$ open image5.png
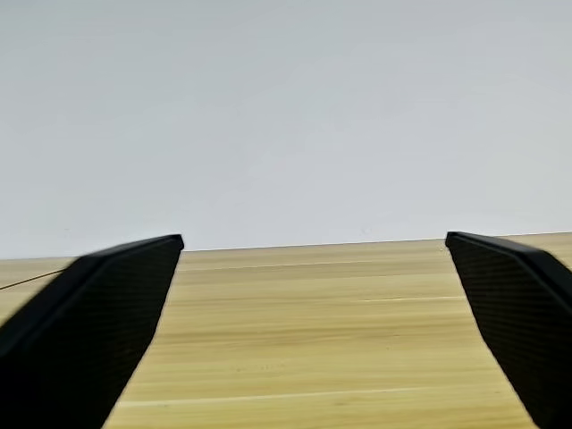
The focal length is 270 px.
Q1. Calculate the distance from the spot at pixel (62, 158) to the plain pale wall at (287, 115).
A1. Best guess: 551 millimetres.

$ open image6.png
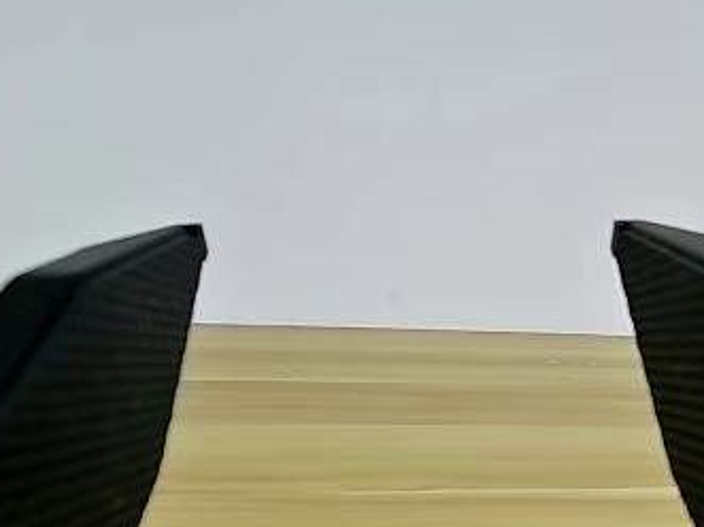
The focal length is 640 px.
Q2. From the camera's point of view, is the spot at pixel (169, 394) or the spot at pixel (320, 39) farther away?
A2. It's the spot at pixel (320, 39).

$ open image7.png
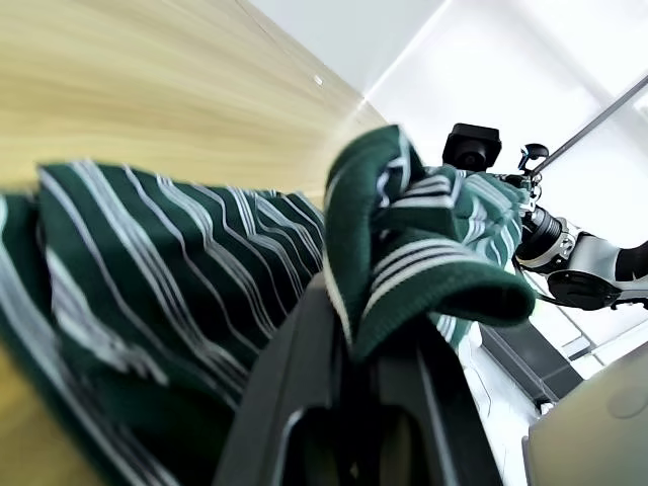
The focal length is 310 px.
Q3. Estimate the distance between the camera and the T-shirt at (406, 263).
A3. About 63 millimetres from the camera.

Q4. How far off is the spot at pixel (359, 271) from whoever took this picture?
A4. Its depth is about 66 millimetres.

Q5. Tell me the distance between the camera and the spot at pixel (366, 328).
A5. I'd say 61 millimetres.

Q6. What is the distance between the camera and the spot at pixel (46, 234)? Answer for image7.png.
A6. Estimated at 112 millimetres.

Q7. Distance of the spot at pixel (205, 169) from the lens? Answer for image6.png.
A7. That's 680 millimetres.

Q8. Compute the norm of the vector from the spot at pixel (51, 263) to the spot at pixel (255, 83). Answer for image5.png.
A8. Just about 682 millimetres.

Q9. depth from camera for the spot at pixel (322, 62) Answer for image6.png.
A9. That's 666 millimetres.

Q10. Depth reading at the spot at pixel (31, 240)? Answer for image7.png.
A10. I'd estimate 110 millimetres.

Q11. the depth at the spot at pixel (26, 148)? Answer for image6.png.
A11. It's roughly 673 millimetres from the lens.

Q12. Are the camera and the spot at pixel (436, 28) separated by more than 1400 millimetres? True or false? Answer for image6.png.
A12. False.

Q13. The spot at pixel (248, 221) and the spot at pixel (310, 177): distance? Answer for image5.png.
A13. About 194 millimetres, straight-line.

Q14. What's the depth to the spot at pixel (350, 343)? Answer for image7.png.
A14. Roughly 62 millimetres from the viewpoint.

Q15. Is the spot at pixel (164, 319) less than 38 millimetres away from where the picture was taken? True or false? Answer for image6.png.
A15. False.

